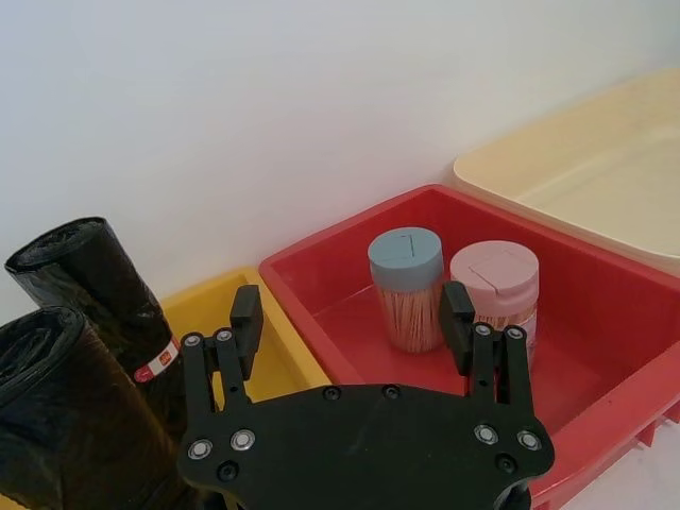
Ranking pixel [293, 45] and pixel [584, 208] by distance from the camera, which comes out farther?
=> pixel [584, 208]
Depth of pixel [187, 264] from the viewer (inches)? Just the number.
=> 12.5
Pixel [262, 373] closer than pixel [242, 339]?
=> No.
So how far away from us is pixel [177, 277] in this picture (inches)? Just the number.
=> 12.5
Say the depth of pixel [109, 97]. Measure in inches. Just the number.
=> 10.2
Distance between pixel [187, 264] and pixel [293, 45] please
Measure in inches. Just the number.
=> 7.2
